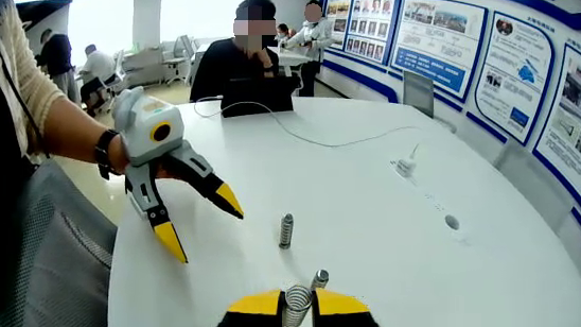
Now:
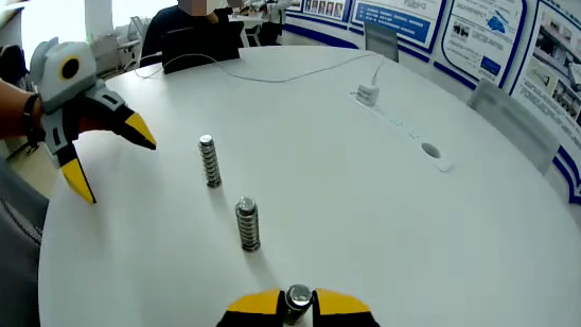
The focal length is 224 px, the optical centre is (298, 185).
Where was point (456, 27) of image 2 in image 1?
[489, 76]
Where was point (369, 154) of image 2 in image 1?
[402, 227]
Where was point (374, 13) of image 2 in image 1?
[413, 58]
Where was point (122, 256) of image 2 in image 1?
[207, 295]
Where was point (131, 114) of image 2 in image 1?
[221, 184]
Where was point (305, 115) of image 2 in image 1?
[354, 186]
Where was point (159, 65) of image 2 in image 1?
[218, 107]
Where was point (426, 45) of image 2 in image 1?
[460, 94]
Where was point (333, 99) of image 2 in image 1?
[376, 169]
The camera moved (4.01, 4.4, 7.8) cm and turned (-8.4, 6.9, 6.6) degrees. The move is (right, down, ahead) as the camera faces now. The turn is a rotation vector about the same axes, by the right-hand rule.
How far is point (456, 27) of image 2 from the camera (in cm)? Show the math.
Match in image 1: (489, 76)
Lens distortion: too large to triangulate
Depth: about 118.3 cm
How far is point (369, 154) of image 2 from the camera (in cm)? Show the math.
Match in image 1: (402, 227)
Lens distortion: too large to triangulate
Depth: about 29.7 cm
